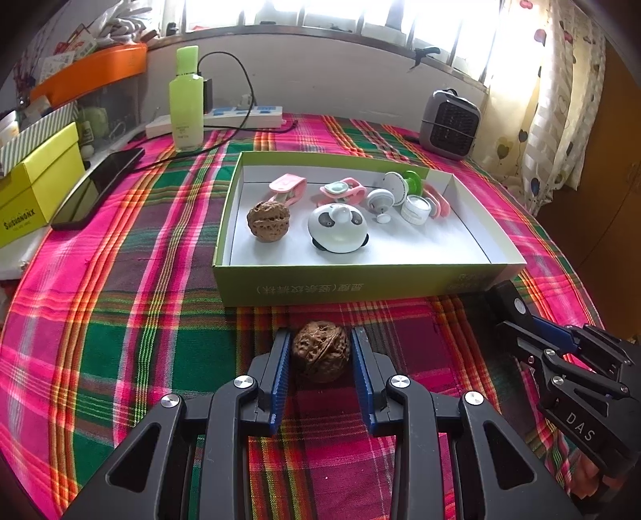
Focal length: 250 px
Please report the distance between the lens and the surface at [344, 245].

about 7.0 inches

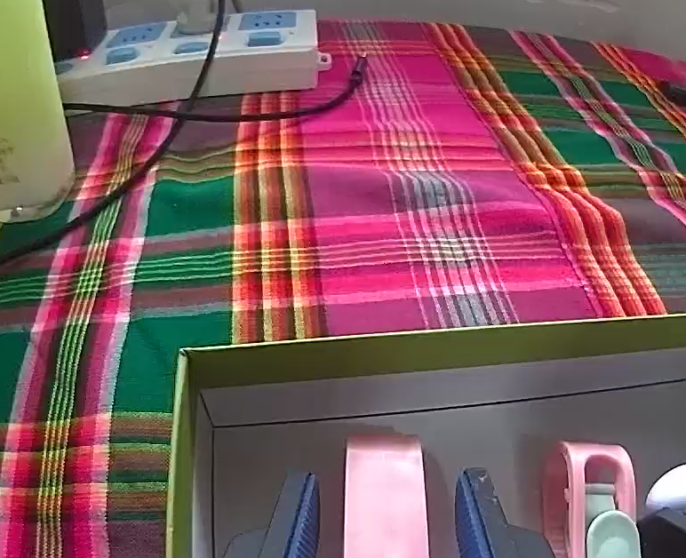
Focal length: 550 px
Please report the distance between the lens and the surface at [213, 524].

about 5.0 inches

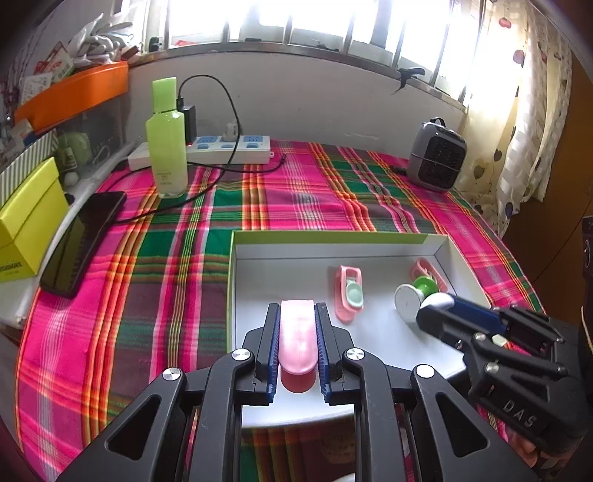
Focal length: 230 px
Please report the distance between the lens and the surface at [201, 105].

about 16.3 inches

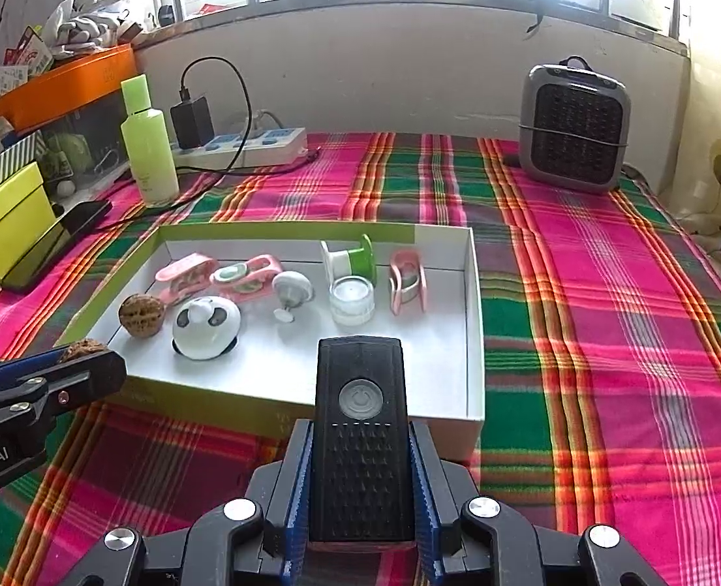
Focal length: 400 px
Please report the distance between the lens and the surface at [488, 252].

about 11.7 inches

